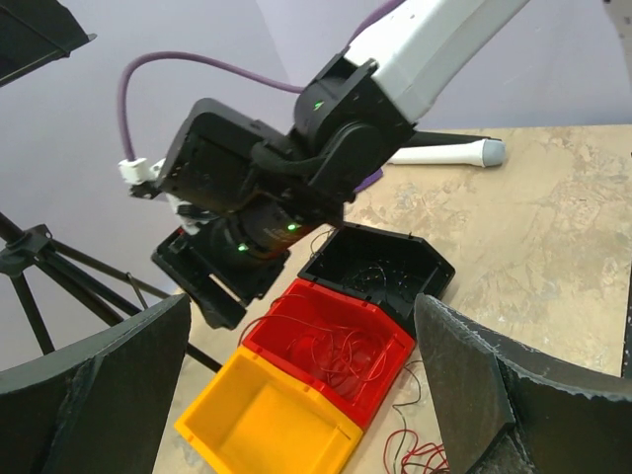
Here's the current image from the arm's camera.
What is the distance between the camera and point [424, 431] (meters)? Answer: 0.418 meters.
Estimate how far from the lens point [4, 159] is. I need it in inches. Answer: 22.1 inches.
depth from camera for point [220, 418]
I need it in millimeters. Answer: 479 millimeters.
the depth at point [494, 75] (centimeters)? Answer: 72.9 centimeters.
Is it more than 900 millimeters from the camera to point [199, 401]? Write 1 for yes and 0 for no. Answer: 0
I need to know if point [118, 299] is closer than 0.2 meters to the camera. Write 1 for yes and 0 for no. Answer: 0
